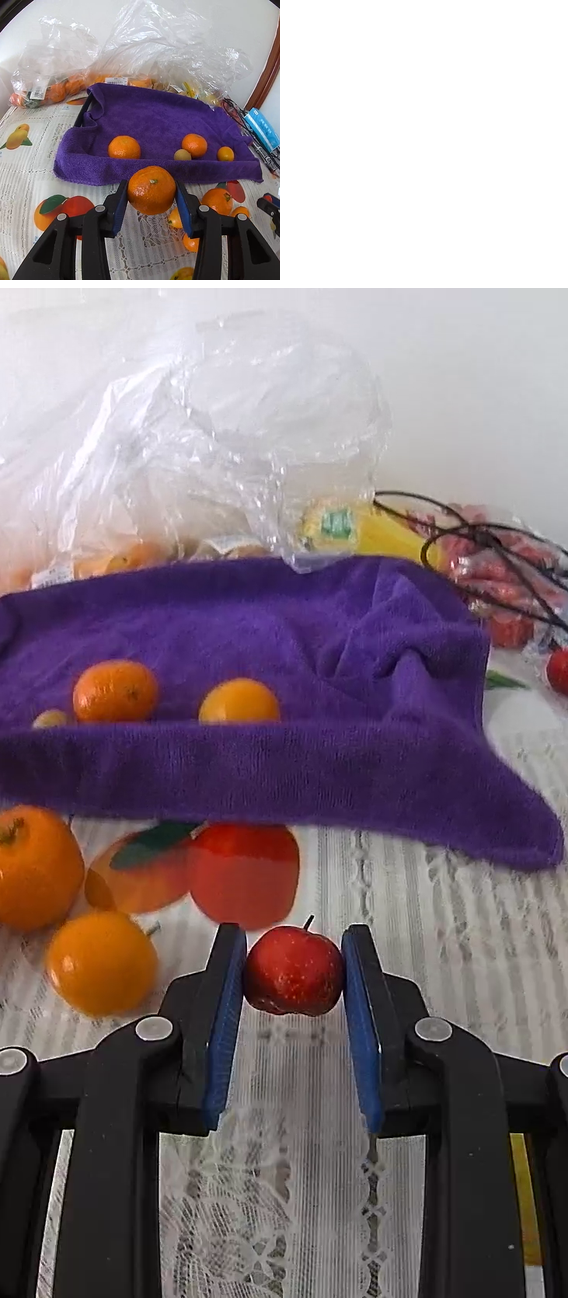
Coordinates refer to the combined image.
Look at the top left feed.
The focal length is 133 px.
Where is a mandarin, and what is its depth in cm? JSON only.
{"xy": [151, 189], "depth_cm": 9.6}
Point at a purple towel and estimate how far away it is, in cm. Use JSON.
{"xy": [154, 120], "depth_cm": 25.6}
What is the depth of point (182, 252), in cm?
11.4
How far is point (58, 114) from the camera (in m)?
0.206
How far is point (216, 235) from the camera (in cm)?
5.2
